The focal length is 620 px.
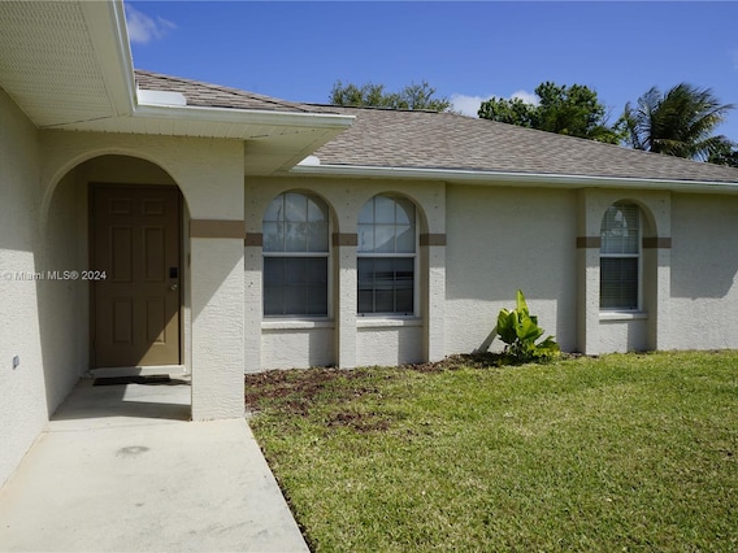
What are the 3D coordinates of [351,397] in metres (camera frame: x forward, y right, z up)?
(7.27, -0.21, -1.43)

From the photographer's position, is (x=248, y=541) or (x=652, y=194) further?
(x=652, y=194)

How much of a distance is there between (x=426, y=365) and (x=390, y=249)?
1843mm

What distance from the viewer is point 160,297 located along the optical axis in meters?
8.58

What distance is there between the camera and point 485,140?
11.2m

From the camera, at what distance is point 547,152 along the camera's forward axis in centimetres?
1101

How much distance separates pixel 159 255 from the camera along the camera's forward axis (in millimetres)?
8542

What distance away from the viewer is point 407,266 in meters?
9.63

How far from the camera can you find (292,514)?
4.02 metres

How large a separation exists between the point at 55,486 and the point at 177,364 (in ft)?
14.6

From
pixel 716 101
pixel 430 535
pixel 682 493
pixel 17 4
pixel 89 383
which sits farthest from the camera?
pixel 716 101

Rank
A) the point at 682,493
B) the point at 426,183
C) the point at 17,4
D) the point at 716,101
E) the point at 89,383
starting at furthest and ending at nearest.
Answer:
the point at 716,101, the point at 426,183, the point at 89,383, the point at 682,493, the point at 17,4

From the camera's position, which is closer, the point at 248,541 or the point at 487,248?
the point at 248,541

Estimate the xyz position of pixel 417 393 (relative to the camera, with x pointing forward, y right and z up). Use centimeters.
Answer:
(746, 59, -142)

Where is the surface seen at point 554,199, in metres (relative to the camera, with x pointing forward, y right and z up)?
(10.27, 3.06, 1.28)

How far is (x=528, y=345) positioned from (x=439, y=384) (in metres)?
2.11

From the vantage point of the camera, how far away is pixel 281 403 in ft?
22.8

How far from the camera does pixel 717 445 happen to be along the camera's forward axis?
18.0ft

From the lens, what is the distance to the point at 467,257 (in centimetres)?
978

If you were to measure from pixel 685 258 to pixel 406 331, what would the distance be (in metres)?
5.44

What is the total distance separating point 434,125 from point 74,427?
27.8 ft

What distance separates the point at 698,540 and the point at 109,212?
754cm

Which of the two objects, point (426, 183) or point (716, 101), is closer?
point (426, 183)
